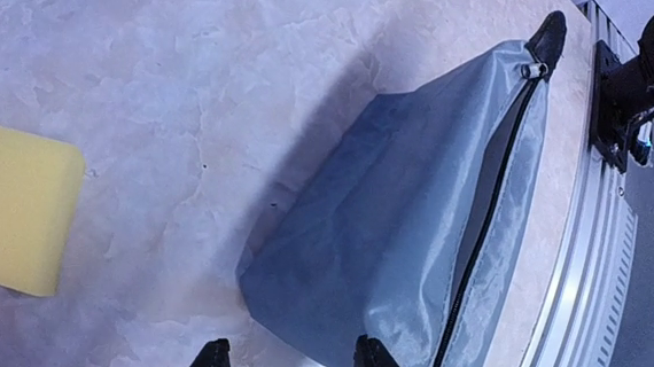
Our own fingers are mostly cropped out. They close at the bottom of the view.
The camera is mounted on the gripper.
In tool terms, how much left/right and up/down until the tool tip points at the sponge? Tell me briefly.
Adjust 5.0 inches left and 0.4 inches up.
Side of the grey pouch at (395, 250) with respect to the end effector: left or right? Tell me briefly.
Confirmed: right.
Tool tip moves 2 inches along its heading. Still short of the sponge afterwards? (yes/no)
yes
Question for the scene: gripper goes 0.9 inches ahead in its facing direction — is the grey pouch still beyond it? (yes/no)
yes
